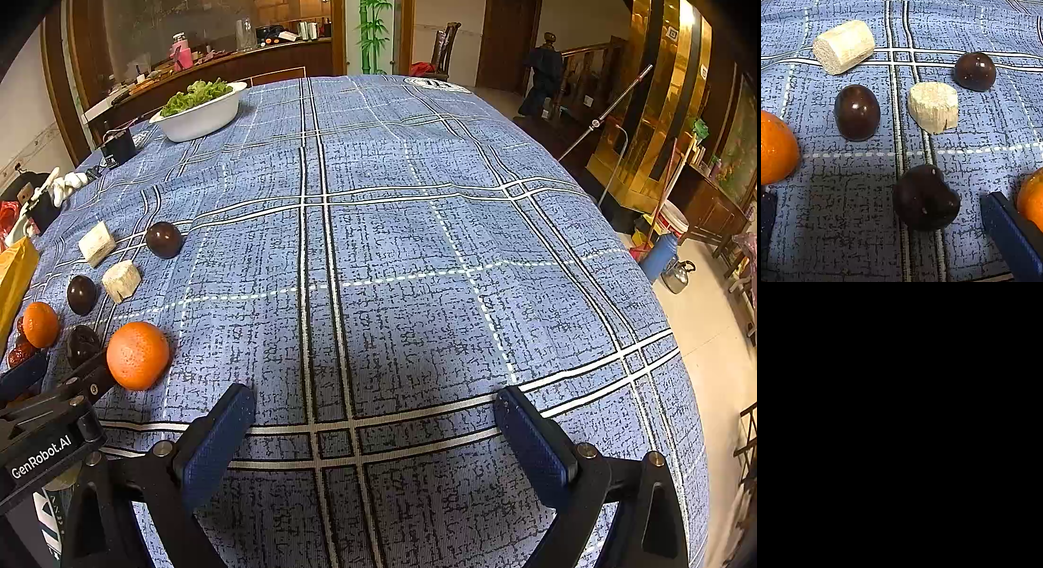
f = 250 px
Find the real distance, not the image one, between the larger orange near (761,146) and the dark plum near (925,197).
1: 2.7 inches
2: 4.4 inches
1

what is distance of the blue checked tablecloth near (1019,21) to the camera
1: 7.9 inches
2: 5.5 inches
1

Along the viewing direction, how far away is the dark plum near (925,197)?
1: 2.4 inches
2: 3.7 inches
2

